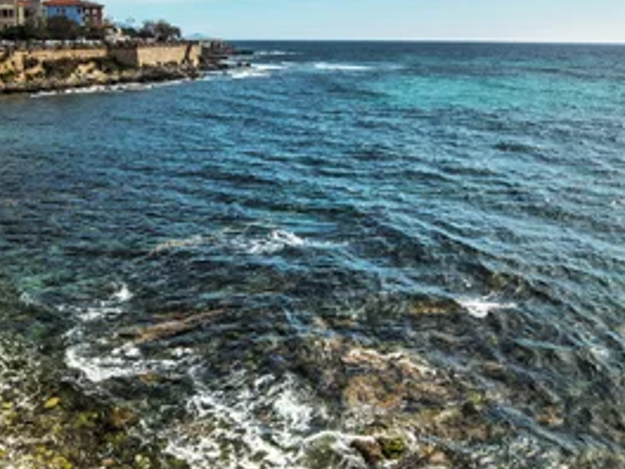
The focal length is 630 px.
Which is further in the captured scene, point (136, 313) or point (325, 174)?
point (325, 174)

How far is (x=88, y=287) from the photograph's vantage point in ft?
57.6

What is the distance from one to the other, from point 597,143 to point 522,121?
1104 centimetres

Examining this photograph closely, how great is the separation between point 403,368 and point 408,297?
3.85 metres

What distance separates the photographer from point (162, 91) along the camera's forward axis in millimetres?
75517

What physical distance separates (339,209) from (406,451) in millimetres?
15403

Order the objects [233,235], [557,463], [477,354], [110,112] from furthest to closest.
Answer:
[110,112]
[233,235]
[477,354]
[557,463]

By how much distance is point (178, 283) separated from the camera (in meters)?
18.3

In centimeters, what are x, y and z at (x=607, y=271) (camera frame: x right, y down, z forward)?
(851, 87, 2151)

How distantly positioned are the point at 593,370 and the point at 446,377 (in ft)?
10.8

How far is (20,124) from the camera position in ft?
150

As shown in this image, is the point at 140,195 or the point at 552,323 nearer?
the point at 552,323

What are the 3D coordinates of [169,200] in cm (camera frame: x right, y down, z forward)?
(-639, -154, 2730)

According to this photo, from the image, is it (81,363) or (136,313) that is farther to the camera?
(136,313)

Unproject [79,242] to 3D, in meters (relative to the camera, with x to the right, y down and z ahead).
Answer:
(-8.10, 0.31, 21.02)

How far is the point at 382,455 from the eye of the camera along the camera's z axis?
1204cm

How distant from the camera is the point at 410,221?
83.6 ft

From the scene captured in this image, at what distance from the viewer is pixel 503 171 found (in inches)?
1401

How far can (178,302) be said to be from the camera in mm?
17149

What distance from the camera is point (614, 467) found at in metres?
12.6

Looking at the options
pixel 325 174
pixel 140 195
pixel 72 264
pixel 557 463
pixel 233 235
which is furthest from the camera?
pixel 325 174

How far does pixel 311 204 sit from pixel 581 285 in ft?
35.7

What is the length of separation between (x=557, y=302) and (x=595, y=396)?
4559 millimetres
